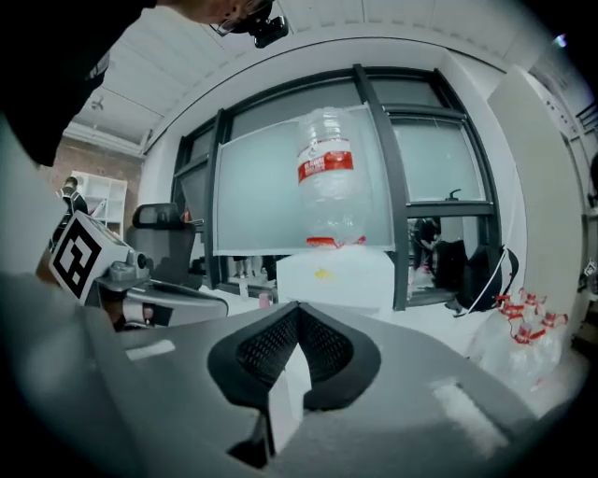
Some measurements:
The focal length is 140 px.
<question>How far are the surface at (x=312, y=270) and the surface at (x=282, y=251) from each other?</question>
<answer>80.8 centimetres</answer>
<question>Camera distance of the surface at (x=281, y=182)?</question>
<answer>111.6 centimetres</answer>
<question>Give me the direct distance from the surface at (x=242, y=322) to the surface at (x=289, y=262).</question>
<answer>30.0 centimetres</answer>
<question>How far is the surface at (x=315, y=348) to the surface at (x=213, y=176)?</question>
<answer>170.0 centimetres</answer>
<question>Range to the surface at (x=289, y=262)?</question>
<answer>36.8 centimetres</answer>
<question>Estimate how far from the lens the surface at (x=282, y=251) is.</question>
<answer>112.6 centimetres</answer>
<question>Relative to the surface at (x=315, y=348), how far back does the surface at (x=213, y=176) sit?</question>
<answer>125.1 centimetres</answer>
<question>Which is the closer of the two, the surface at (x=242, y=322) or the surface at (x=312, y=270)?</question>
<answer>the surface at (x=242, y=322)</answer>
